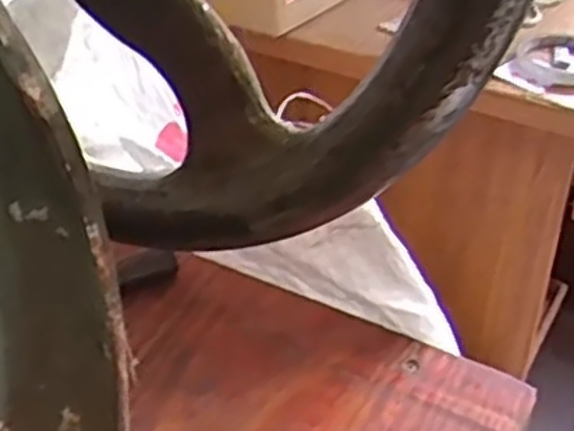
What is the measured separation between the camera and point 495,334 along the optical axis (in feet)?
3.447

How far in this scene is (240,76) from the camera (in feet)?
1.109

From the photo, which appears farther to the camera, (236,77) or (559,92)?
(559,92)

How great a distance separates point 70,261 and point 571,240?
1.273 meters

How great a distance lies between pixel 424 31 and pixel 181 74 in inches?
4.55

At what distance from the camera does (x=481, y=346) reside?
42.30 inches

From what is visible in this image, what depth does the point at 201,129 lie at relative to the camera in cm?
36.5

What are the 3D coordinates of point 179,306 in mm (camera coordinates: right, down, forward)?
(-70, 59, 560)

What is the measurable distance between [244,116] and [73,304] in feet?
0.391

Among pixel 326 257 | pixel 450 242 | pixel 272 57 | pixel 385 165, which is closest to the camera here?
pixel 385 165

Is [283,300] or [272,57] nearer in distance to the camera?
[283,300]

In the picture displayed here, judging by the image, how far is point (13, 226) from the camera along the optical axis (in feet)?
1.239

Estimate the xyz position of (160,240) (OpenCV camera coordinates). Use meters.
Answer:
(-0.058, 0.012, 0.403)

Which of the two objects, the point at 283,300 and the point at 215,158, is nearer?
the point at 215,158

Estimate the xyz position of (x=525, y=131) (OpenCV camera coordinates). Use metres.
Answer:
(0.222, -0.078, 0.790)

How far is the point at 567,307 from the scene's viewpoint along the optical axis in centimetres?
158.3

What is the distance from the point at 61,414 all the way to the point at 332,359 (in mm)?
161

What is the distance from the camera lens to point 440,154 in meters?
0.891

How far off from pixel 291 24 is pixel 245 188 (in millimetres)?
523

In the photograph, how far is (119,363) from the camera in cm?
39.6

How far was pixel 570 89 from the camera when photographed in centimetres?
79.4

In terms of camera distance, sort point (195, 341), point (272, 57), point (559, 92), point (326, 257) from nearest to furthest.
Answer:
point (326, 257)
point (195, 341)
point (559, 92)
point (272, 57)

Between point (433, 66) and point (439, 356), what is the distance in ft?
0.896
